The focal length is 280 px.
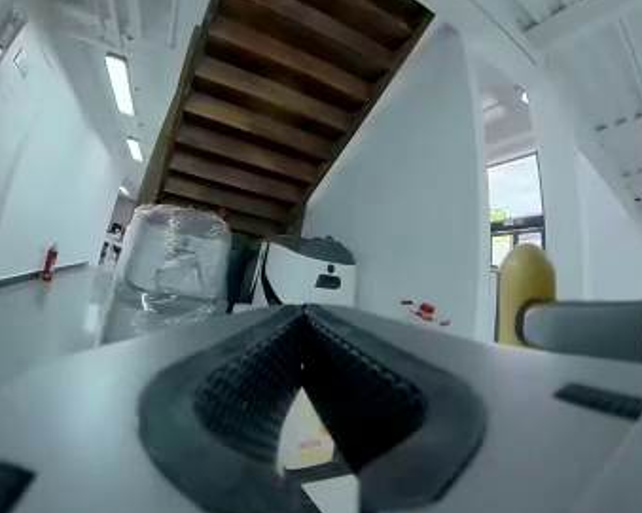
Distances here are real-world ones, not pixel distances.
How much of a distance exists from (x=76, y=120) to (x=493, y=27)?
3940mm

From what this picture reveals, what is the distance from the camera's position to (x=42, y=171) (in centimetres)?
204.9

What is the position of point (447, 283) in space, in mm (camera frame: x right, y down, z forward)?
(576, 139, 1304)

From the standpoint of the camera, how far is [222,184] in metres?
2.200

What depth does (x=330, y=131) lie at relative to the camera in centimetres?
202.6

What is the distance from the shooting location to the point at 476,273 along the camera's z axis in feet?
3.939

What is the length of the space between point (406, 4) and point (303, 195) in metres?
1.688

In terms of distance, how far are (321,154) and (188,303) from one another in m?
1.428

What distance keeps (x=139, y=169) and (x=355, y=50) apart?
11.700 ft

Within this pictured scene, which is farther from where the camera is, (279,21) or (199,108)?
(199,108)

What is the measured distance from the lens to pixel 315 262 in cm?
157.9

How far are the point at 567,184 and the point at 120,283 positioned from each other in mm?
2591

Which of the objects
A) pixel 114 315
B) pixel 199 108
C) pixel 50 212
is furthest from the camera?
pixel 50 212

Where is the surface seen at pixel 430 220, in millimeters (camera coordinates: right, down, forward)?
(560, -165, 1422)

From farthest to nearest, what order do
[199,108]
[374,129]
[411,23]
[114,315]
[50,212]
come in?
[50,212], [374,129], [199,108], [411,23], [114,315]

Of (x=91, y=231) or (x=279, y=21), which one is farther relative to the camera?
(x=91, y=231)

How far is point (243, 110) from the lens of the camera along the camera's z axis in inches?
68.99

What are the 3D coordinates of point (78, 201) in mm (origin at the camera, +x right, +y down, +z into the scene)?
(-3409, -558, 3242)

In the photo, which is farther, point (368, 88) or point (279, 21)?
point (368, 88)

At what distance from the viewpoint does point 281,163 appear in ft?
7.058

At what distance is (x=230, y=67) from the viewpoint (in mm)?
1472

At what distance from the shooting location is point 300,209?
8.335 ft

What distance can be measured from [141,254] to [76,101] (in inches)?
95.62
